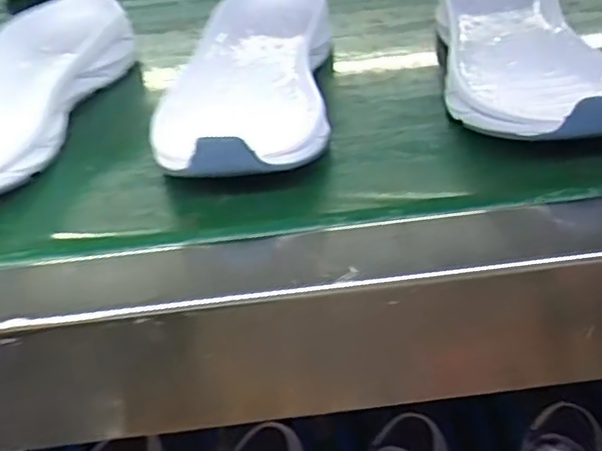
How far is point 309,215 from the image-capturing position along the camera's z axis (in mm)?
299

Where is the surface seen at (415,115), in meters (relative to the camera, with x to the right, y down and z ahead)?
(0.061, -0.059, 0.346)

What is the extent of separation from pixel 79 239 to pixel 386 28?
252mm

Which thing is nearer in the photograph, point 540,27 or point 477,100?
point 477,100

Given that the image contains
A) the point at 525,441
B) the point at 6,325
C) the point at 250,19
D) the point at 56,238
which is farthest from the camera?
the point at 525,441

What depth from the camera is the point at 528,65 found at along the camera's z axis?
0.344m

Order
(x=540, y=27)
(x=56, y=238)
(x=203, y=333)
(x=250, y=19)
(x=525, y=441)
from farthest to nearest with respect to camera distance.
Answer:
(x=203, y=333) > (x=525, y=441) > (x=250, y=19) > (x=540, y=27) > (x=56, y=238)

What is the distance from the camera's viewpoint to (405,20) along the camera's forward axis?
44.7 cm

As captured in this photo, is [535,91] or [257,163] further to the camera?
[535,91]

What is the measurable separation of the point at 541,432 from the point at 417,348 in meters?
0.167

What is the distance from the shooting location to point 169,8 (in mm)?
511

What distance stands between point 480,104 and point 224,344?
463 millimetres

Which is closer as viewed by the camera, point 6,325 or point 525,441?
point 6,325

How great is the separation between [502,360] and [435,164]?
406mm

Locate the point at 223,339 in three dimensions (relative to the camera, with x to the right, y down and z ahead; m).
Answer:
(-0.082, 0.121, 0.710)

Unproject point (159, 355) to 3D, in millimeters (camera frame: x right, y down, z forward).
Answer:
(-151, 140, 723)

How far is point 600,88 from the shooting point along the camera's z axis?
0.310 m

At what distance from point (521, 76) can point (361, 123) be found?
8.8cm

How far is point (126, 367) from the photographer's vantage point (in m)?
0.721

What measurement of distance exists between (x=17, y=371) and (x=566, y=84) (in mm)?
624

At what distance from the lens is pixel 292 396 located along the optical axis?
2.267 feet

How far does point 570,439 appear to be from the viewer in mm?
564

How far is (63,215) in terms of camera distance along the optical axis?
1.047 feet
